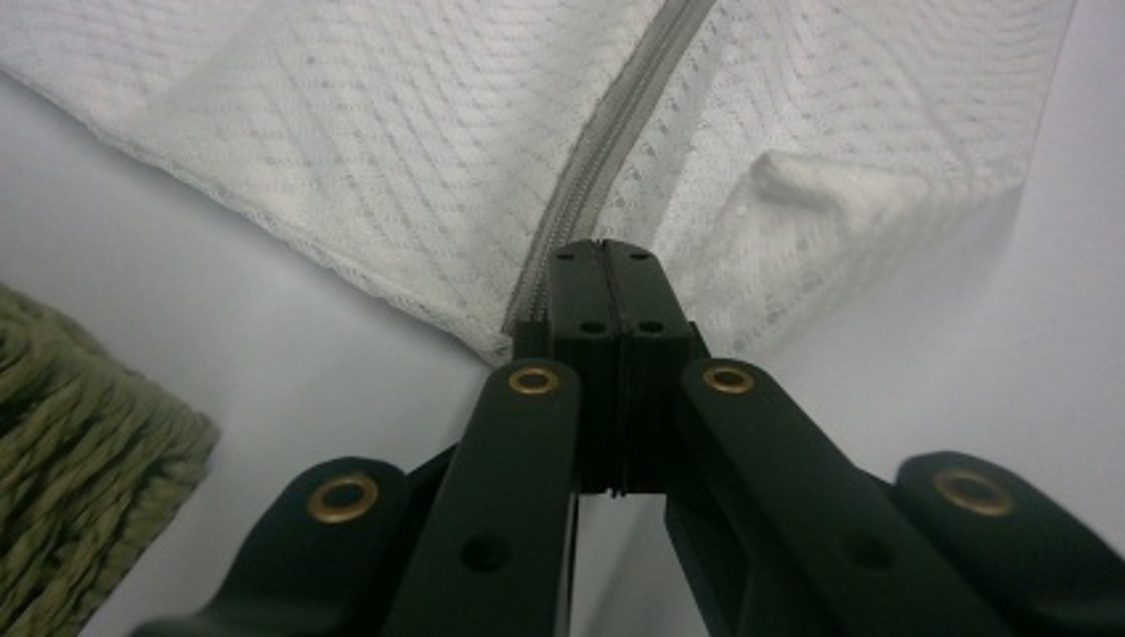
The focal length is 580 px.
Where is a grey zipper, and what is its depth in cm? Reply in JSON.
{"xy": [624, 131], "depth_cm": 12.4}
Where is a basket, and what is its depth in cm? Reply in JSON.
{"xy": [67, 449], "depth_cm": 7.8}
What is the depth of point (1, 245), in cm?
12.3
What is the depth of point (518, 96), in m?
0.133
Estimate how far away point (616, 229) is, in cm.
11.4
